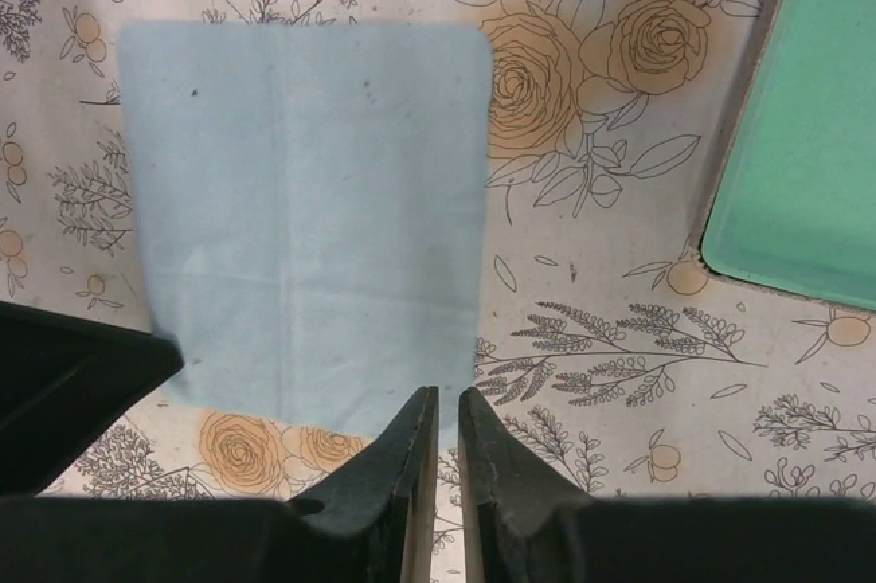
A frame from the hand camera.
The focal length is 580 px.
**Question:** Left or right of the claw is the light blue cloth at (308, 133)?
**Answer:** left

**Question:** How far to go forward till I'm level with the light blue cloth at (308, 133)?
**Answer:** 92 millimeters

